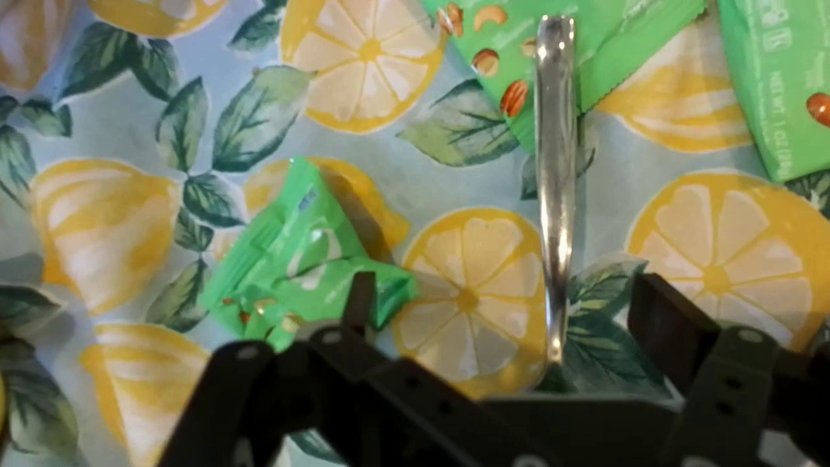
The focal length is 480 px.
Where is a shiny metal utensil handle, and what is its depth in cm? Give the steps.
Location: (556, 169)
Opposite edges: (537, 189), (574, 189)
Size in the image = 574 - 537 = 37 px
True size ≈ 1.4 cm
Depth = focal length * true size / size in the image = 480 * 1.4 / 37 = 18.2 cm
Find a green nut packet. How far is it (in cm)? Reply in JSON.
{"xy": [623, 45], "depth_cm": 19.0}
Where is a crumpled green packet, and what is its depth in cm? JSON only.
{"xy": [292, 265], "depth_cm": 17.2}
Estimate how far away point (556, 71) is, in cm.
18.8
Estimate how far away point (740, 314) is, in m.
0.182
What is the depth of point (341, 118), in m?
0.212
